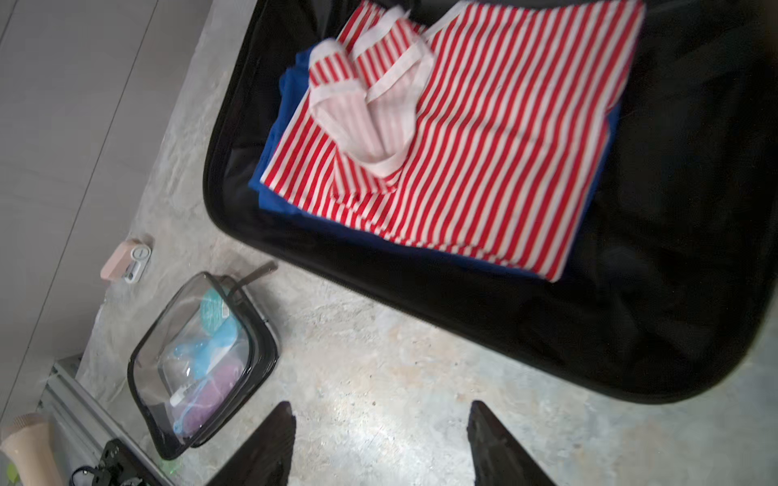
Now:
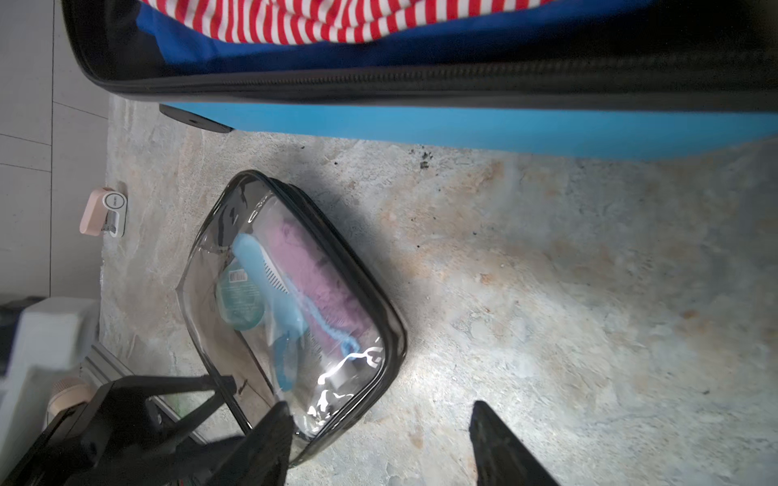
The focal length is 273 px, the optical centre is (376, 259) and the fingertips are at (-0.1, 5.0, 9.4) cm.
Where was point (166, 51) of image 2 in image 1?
[263, 202]
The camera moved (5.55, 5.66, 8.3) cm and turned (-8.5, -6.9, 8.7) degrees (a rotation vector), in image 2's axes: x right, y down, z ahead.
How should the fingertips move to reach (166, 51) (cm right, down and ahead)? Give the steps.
Same point in image 1: (263, 202)
Lens distortion: small
With the camera's turn undone = (263, 202) rotated by (8.5, 6.9, -8.7) degrees = (286, 177)
Disparity in y = 177 − 51 = 126 px
Pixels from centre = 177 − 259 = -82 px
Depth = (focal length × move down − pixels from centre × move ahead) / disparity = (273 × 5.66 − (-82) × 8.3) / 126 = (1545.18 − (-680.6)) / 126 = 2225.78 / 126 = 17.7 cm
Right of the camera ≈ -13.6 cm
Down from the camera ≈ -12.7 cm
From the fingertips = (right, down, depth) − fingertips = (-13.6, -12.7, 17.7) − (-0.1, 5.0, 9.4) = (-13.5, -17.7, 8.3) cm
Between the fingers? no
